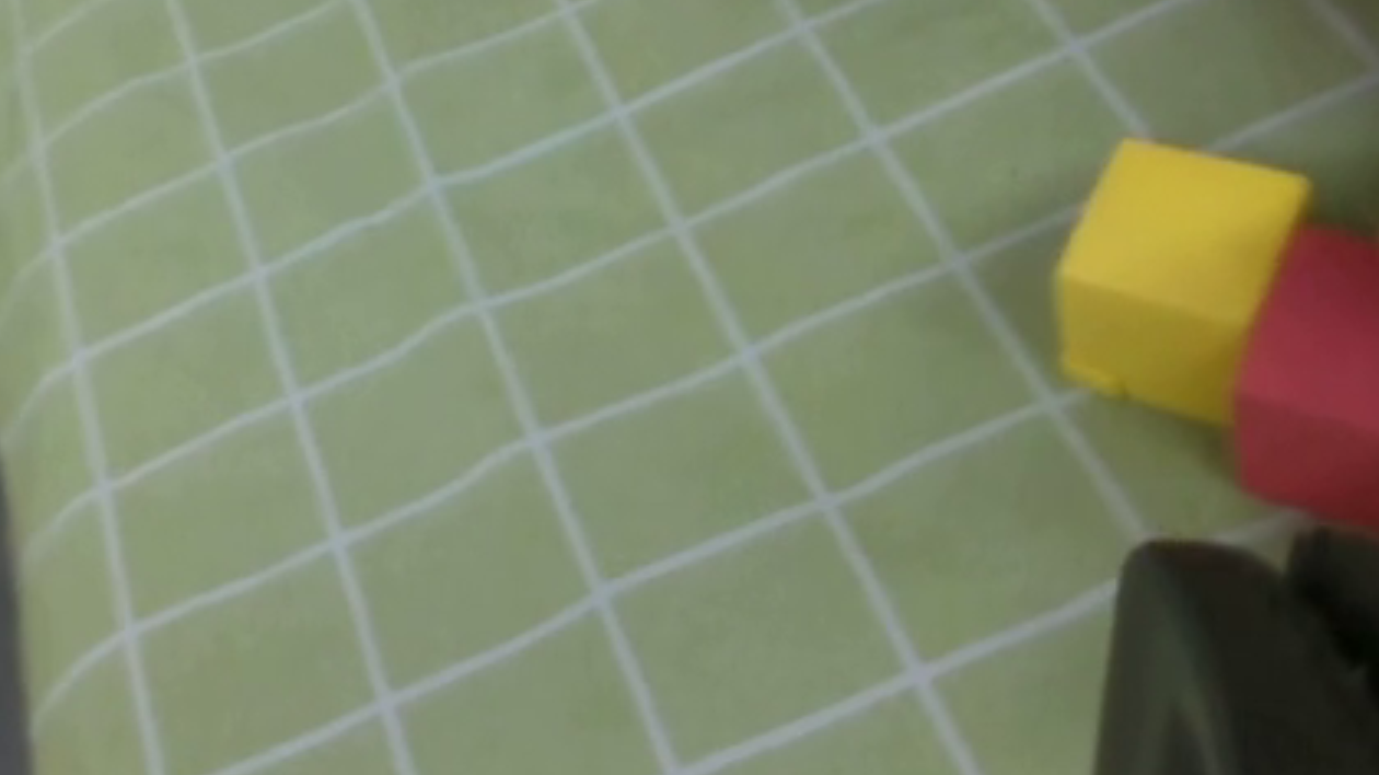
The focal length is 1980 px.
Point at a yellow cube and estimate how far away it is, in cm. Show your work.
Location: (1183, 231)
Endpoints: (1124, 396), (1211, 158)
Span in pixels = sqrt((1211 - 1124)^2 + (396 - 158)^2) = 253 px
Actual span: about 4.9 cm
Distance = focal length * actual span / span in pixels = 1980 * 4.9 / 253 = 38.3 cm
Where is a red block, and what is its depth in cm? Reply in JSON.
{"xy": [1364, 372], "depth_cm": 33.8}
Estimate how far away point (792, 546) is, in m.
0.39
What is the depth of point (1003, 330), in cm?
40.9
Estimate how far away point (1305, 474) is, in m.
0.35
